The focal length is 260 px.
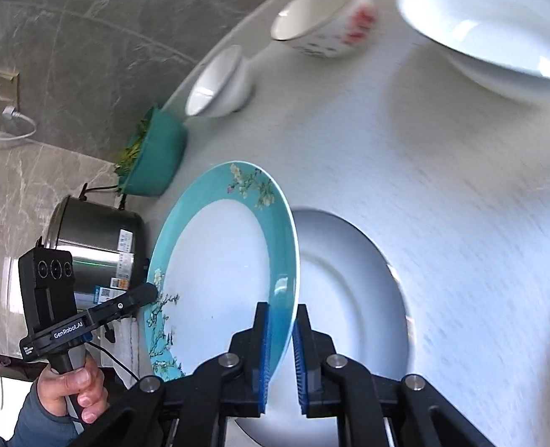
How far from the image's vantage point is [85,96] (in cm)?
40.0

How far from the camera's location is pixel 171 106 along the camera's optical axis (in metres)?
0.473

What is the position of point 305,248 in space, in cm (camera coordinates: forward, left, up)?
(19.7, -2.4, -2.0)

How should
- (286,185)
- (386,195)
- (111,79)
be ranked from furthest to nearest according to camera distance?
(111,79)
(286,185)
(386,195)

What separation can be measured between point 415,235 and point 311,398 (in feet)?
0.391

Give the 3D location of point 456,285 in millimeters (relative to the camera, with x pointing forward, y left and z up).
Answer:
(116, -103, -33)

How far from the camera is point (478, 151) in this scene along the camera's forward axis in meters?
0.119

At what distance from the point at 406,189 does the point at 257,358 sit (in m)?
0.137

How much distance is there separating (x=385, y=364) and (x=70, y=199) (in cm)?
54.9

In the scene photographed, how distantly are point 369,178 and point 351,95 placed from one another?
88 mm

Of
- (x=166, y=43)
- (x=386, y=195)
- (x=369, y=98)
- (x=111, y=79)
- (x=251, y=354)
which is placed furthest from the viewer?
(x=111, y=79)

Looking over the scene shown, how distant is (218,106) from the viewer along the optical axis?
29.2cm

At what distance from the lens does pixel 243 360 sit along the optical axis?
7.7 centimetres

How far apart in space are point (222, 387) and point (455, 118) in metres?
0.198

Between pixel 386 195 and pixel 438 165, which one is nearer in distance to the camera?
pixel 438 165

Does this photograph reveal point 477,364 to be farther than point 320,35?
No

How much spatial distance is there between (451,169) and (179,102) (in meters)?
0.502

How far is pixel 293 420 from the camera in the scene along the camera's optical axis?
0.164m

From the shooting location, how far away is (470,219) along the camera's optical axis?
0.386ft

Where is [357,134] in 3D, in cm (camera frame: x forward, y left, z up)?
(19.0, -6.5, 7.2)

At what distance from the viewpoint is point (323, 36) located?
0.175m

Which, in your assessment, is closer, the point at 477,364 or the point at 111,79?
the point at 477,364

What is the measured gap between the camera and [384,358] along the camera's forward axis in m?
0.134
